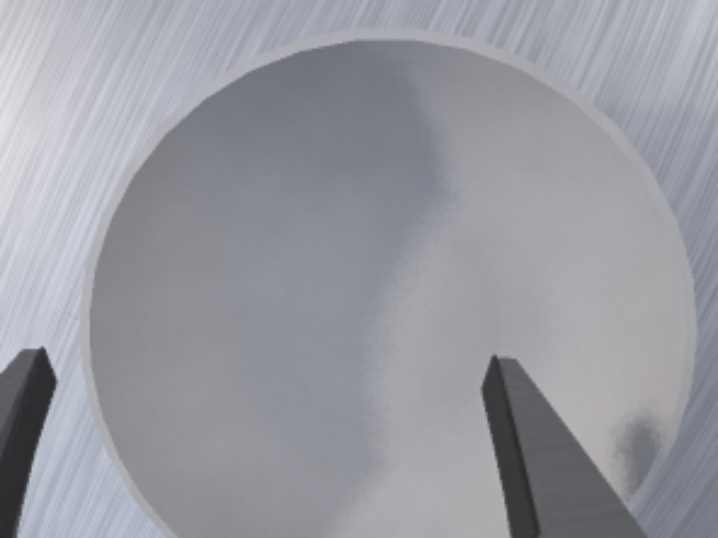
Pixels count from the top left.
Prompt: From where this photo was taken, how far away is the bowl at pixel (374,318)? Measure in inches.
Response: It's roughly 7.4 inches from the lens.

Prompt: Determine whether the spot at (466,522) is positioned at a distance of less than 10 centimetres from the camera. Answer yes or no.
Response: No.

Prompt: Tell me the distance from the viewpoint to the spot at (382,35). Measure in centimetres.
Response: Its depth is about 14.4 centimetres.

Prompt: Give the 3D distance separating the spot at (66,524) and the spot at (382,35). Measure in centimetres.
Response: It comes to 20.0 centimetres.

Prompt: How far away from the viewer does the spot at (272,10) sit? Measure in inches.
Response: Estimated at 7.3 inches.

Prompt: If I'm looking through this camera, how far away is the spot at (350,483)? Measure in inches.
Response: Close to 7.5 inches.

